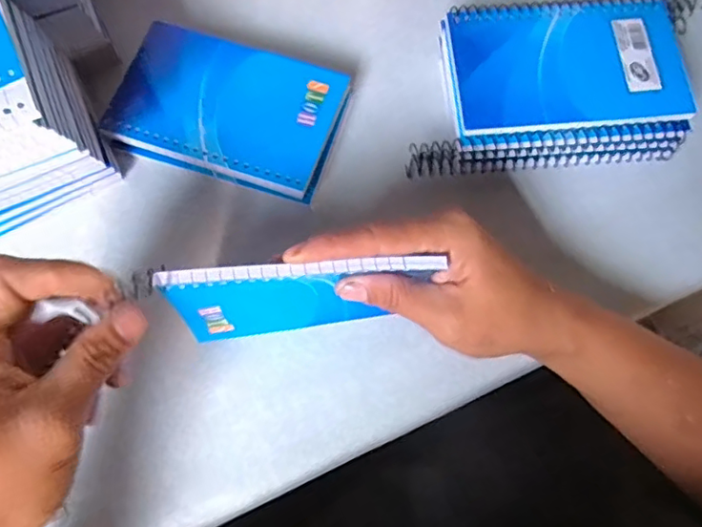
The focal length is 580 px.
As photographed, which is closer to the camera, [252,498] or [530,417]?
[252,498]

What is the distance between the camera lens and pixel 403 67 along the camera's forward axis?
37.5 cm

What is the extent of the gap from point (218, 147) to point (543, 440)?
29.0cm

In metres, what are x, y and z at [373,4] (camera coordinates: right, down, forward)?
(0.015, -0.179, 0.391)

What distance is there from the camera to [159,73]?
1.134ft

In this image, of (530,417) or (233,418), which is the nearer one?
(233,418)

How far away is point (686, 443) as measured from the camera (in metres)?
0.28

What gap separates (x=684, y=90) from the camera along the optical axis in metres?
0.33

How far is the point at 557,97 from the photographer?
0.33 metres

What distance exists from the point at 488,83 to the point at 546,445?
0.24 m

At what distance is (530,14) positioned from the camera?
343 millimetres

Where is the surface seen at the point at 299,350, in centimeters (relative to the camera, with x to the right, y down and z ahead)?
(-2.9, 4.9, 32.3)

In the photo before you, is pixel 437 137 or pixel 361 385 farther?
pixel 437 137

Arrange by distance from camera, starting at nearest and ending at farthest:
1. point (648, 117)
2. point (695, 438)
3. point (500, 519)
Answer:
point (695, 438) < point (648, 117) < point (500, 519)

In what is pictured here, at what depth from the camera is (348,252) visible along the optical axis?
9.84 inches

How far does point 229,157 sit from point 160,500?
0.19m

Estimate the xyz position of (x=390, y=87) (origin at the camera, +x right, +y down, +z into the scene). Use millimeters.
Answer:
(26, -114, 370)

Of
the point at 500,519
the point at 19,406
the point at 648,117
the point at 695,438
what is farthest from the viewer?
the point at 500,519

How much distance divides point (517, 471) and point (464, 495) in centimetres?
4.0

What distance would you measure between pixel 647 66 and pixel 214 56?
0.839 feet

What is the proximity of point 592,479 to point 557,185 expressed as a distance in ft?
0.65

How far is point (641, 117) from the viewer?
0.33 metres
